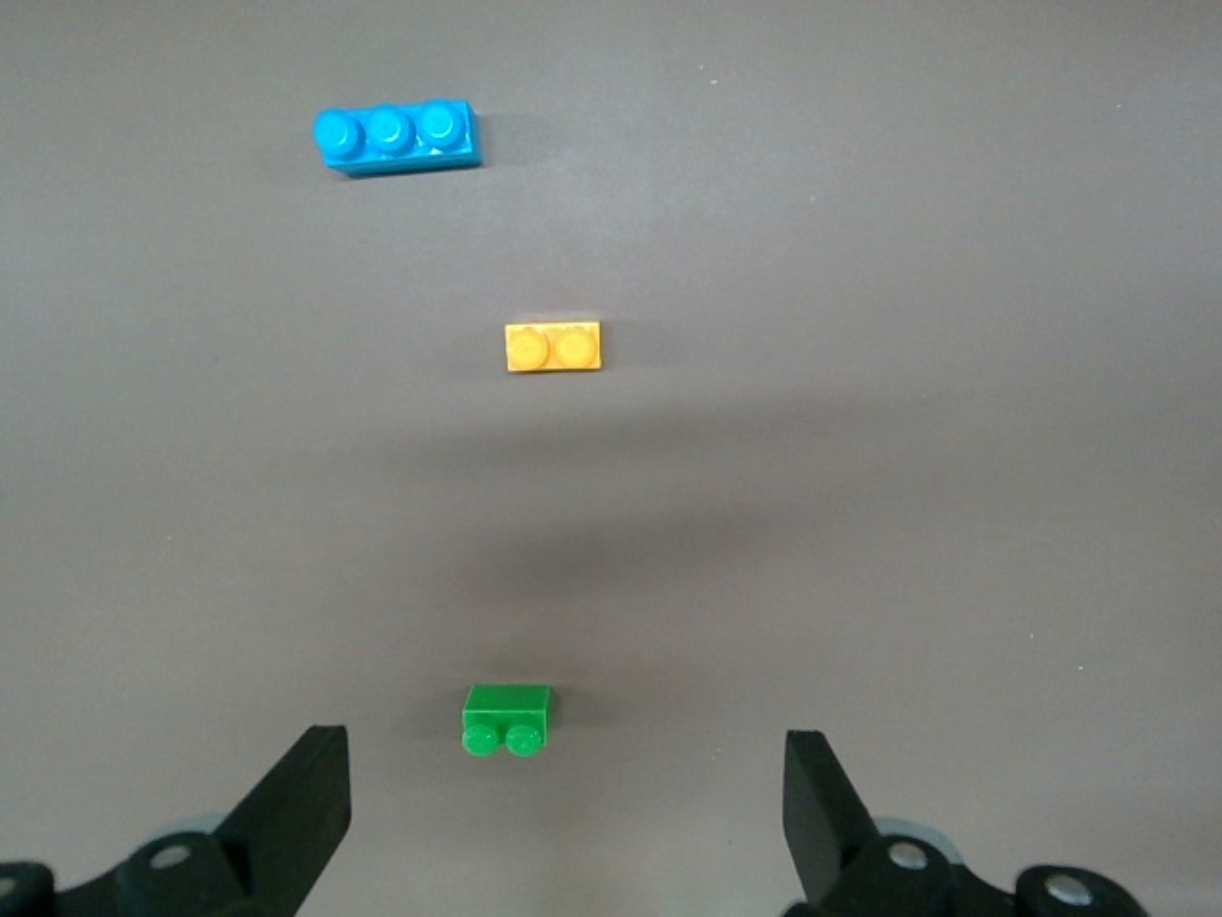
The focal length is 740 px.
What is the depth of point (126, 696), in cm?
58.7
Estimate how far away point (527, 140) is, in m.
0.49
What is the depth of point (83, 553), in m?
0.56
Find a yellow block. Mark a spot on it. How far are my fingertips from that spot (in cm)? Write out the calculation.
Where the fingertips would meet: pixel (570, 746), depth ≈ 16.4 cm
Yellow block: pixel (545, 344), depth ≈ 48.5 cm
Ahead = object depth - fingertip depth = 48.5 - 16.4 = 32.1 cm
Right of the fingertips ≈ -3.7 cm
Down from the fingertips ≈ -14.2 cm
Distance = √(ahead² + right² + down²) = √(32.1² + (-3.7)² + (-14.2)²) = 35.3 cm
